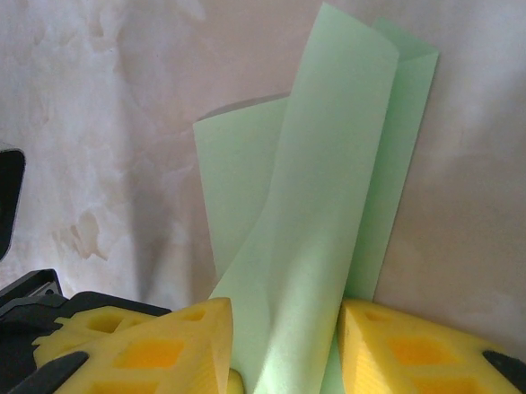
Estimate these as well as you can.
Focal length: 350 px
required lateral move for the thin light green paper sheet @ column 237, row 142	Left.
